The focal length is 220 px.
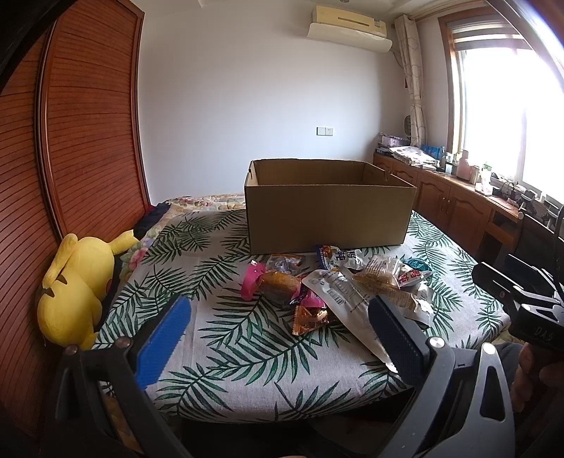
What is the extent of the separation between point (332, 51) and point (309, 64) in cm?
31.3

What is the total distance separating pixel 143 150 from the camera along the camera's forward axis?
186.1cm

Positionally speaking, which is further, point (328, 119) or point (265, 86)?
point (328, 119)

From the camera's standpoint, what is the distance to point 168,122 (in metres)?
1.773

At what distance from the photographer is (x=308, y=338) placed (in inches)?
8.80

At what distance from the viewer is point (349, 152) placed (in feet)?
7.057

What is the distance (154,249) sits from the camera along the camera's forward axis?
0.384 metres

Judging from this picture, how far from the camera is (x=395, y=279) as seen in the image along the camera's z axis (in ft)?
0.799

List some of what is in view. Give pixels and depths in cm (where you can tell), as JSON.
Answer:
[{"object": "open brown cardboard box", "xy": [328, 208], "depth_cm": 33.8}, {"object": "orange packet", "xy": [310, 319], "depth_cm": 22.4}, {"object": "pink-wrapped cake", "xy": [271, 284], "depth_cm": 26.1}, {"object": "long white pouch", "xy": [345, 310], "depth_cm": 23.8}, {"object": "yellow plush toy", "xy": [74, 285]}, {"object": "wooden wardrobe", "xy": [71, 141]}]

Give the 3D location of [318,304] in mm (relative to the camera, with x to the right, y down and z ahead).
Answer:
(45, 83, 242)

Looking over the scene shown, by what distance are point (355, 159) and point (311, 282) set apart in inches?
88.88

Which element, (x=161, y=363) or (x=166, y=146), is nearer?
(x=161, y=363)

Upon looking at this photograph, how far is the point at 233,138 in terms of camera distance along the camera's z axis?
6.478 ft

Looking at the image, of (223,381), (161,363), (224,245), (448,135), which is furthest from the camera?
(448,135)

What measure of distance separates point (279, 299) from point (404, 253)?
270 millimetres

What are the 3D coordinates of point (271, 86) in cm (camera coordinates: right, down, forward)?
(-8.1, -143.7, 175.5)

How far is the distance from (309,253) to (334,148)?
204.8cm

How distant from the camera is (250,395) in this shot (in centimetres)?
16.0
